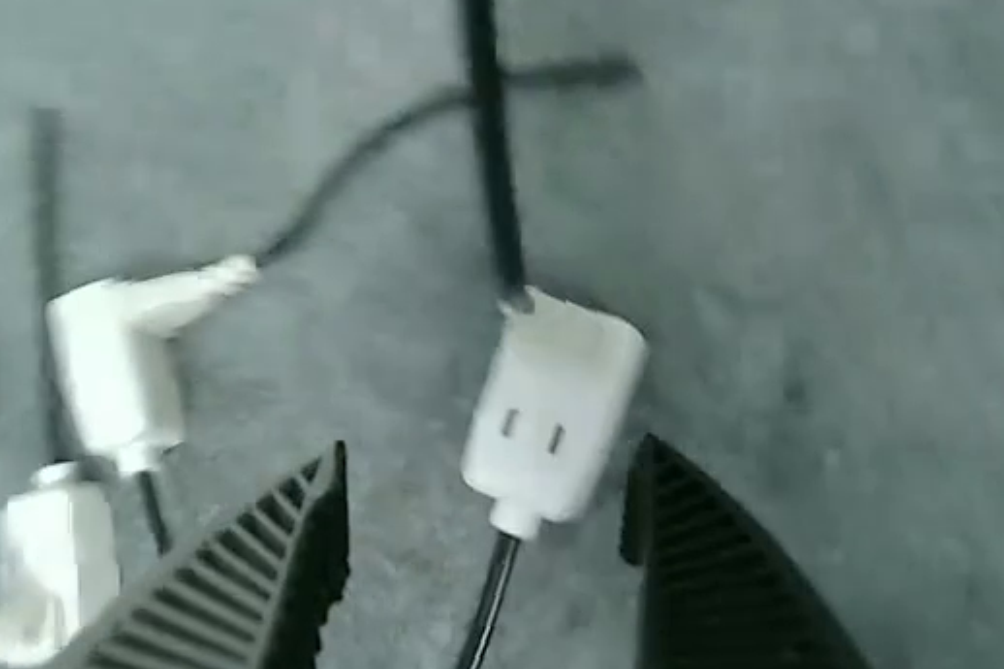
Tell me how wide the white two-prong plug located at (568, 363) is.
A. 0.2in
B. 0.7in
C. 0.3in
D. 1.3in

D

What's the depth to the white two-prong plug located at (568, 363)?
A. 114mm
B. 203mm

B

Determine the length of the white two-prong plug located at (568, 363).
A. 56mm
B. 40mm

A

